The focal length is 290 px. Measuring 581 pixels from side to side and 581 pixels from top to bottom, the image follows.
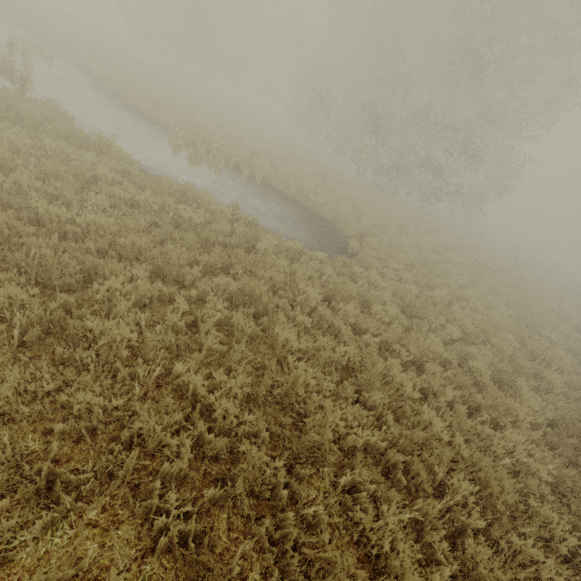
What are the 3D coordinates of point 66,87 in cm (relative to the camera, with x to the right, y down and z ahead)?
(-997, -904, 1295)

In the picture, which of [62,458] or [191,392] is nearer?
[62,458]

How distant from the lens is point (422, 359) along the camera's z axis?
680 centimetres

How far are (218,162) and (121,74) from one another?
36.6ft

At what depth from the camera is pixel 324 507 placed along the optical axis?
3.60 metres

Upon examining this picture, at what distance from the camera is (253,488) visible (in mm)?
3189

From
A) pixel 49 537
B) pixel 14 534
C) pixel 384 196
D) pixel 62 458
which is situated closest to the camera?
pixel 14 534

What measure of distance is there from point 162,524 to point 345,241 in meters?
10.8

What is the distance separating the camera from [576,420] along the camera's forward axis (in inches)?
254

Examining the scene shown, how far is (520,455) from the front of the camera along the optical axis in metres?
5.25

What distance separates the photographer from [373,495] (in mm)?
3799

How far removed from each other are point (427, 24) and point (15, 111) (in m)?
23.7

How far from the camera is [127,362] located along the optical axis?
13.1 feet

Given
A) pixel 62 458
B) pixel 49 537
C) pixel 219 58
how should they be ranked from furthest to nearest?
1. pixel 219 58
2. pixel 62 458
3. pixel 49 537

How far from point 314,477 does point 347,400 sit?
4.74ft

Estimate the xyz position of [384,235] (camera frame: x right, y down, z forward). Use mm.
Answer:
(4485, -2622, 13867)

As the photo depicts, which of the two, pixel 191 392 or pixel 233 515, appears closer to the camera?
pixel 233 515

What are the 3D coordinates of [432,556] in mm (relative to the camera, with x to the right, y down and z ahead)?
(1771, 3310, 3621)

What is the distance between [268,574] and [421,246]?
14043 mm

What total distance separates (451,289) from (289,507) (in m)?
9.99

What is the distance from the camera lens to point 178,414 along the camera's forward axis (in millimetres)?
3477

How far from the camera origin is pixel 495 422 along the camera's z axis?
608 centimetres

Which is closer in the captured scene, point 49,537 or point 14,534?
point 14,534
